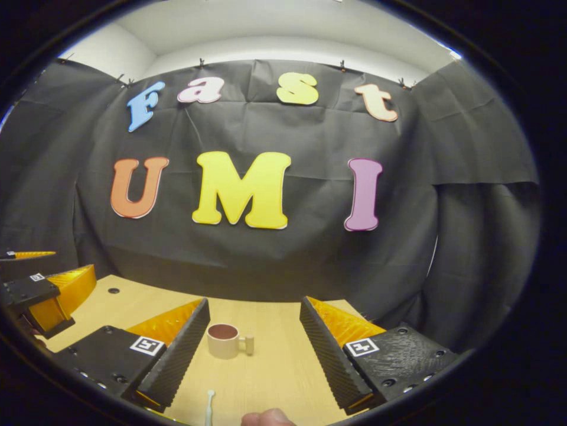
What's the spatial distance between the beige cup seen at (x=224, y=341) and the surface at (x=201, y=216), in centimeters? Roughly 50.8cm in a straight line.
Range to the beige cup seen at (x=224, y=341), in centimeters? 30.8cm.
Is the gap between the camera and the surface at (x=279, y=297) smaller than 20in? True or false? False.
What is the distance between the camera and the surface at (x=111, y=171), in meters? Roughly 0.609m.
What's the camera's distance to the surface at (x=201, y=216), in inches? Close to 26.3in.
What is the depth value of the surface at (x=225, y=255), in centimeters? Looks like 65.7cm.
